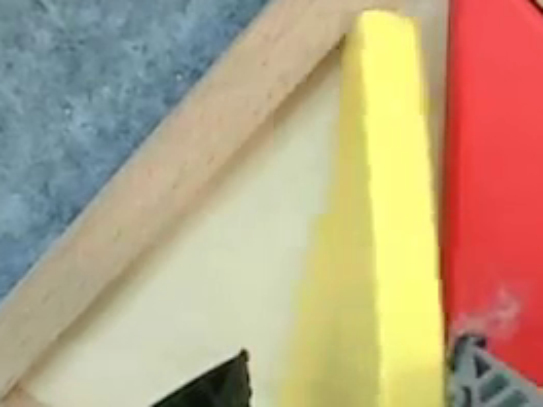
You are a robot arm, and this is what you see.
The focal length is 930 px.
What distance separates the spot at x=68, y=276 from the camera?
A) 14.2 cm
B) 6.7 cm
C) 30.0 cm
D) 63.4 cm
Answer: A
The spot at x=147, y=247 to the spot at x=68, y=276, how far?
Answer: 1.2 cm.
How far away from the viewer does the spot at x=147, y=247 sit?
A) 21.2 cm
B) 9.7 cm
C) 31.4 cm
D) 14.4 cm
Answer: D
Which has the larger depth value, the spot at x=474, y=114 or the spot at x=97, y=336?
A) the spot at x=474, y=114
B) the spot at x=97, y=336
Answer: B
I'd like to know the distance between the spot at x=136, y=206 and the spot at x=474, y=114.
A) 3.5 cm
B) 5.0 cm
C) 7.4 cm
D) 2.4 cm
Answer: B
